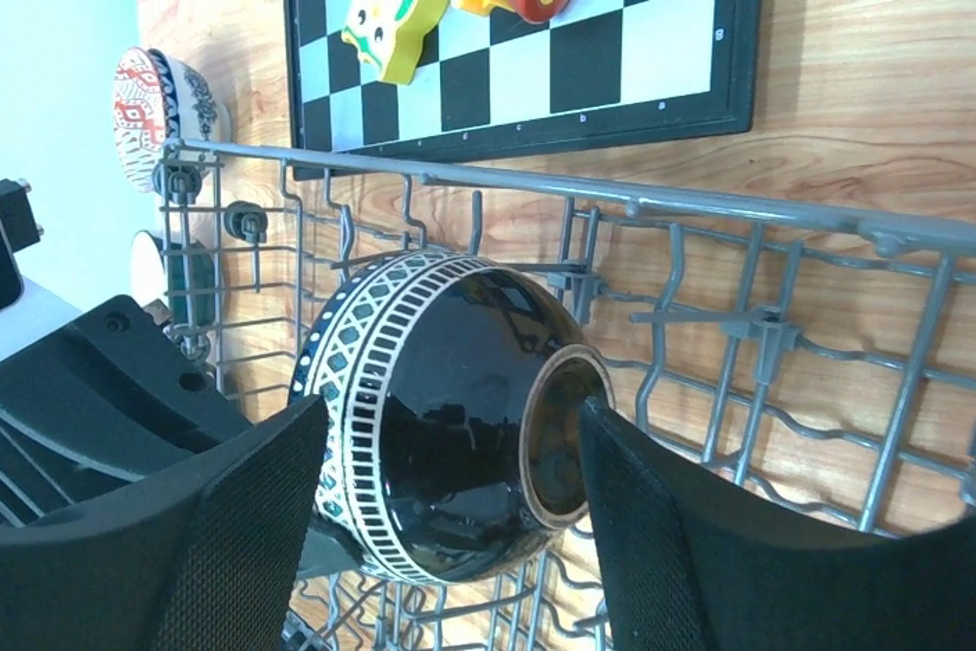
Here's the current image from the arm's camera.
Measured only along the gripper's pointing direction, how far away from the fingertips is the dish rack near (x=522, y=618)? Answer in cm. 1.2 centimeters forward.
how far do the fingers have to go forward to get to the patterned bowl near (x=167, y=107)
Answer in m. 0.353 meters along the approach axis.
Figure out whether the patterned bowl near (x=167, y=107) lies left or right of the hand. I'd say left.
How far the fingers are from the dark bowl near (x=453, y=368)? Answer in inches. I estimate 0.5 inches.
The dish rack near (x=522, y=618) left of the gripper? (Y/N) N.
